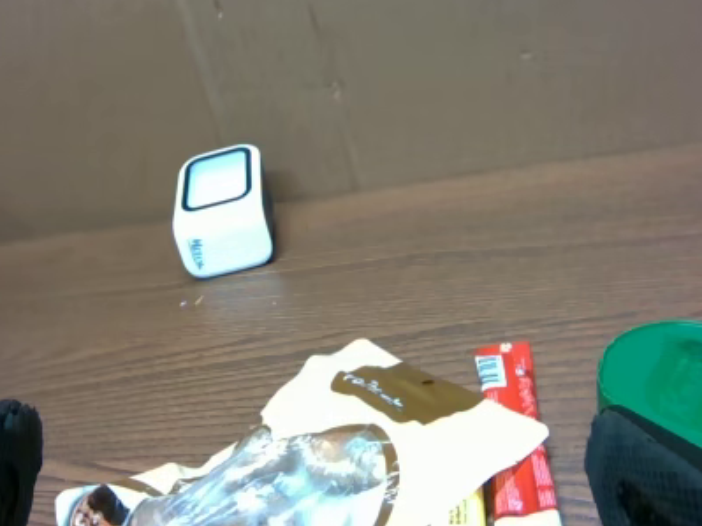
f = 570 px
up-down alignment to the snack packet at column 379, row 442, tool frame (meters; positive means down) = +0.148
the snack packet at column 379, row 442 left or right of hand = right
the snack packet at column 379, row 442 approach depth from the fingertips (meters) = 0.143
